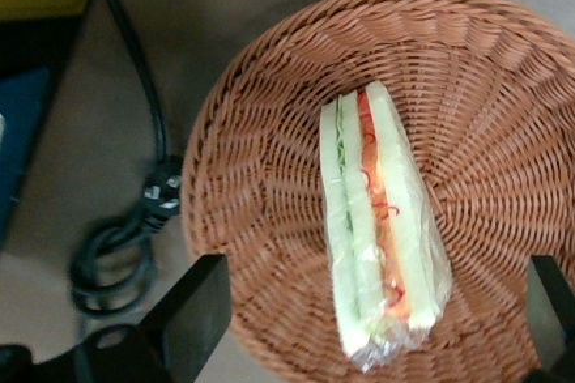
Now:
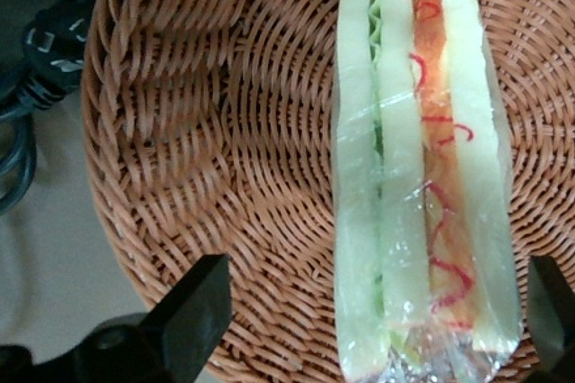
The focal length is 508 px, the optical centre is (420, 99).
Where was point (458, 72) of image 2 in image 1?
[387, 175]
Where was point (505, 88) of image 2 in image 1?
[440, 164]
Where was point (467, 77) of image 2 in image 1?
[393, 177]
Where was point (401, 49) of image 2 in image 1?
[356, 166]
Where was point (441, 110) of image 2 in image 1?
[381, 199]
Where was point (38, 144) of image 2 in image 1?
[156, 255]
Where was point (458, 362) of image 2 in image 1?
[403, 338]
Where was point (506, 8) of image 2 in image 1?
[427, 116]
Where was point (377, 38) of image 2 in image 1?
[342, 161]
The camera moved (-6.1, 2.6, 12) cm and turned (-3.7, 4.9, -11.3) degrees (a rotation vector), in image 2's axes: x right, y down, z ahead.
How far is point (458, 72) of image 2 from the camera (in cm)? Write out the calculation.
In image 1: (387, 175)
Lens distortion: small
With the camera's turn undone = (387, 175) rotated by (3.7, -4.9, 11.3) degrees = (333, 130)
Disparity in x = 333 − 458 = -125 px
Pixels from centre = 333 − 420 = -87 px
Depth = (focal length × move right − pixels from centre × move ahead) ÷ disparity = (508 × (-6.1) − (-87) × 12) ÷ (-125) = (-3098.8 − (-1044)) ÷ (-125) = -2054.8 ÷ (-125) = 16.4 cm
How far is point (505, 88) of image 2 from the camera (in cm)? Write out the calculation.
In image 1: (440, 164)
Lens distortion: small
With the camera's turn undone = (440, 164) rotated by (3.7, -4.9, 11.3) degrees = (387, 130)
Disparity in x = 387 − 505 = -118 px
Pixels from centre = 387 − 420 = -33 px
Depth = (focal length × move right − pixels from centre × move ahead) ÷ disparity = (508 × (-6.1) − (-33) × 12) ÷ (-118) = (-3098.8 − (-396)) ÷ (-118) = -2702.8 ÷ (-118) = 22.9 cm
